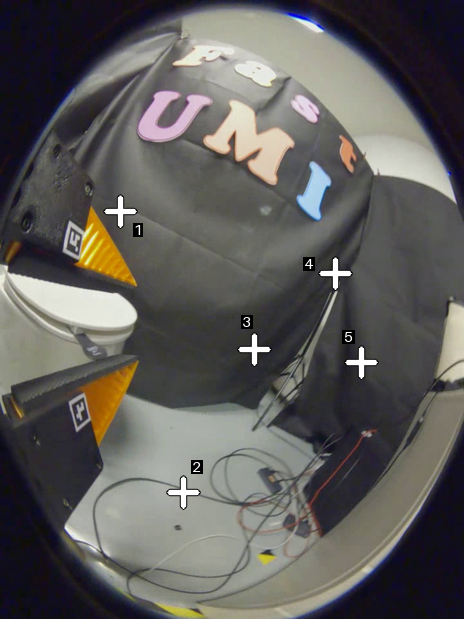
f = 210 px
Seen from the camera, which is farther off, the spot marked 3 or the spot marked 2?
the spot marked 3

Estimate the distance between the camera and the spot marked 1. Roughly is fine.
approx. 55 cm

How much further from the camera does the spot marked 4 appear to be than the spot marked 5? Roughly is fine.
approx. 14 cm

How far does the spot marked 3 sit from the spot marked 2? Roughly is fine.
approx. 61 cm

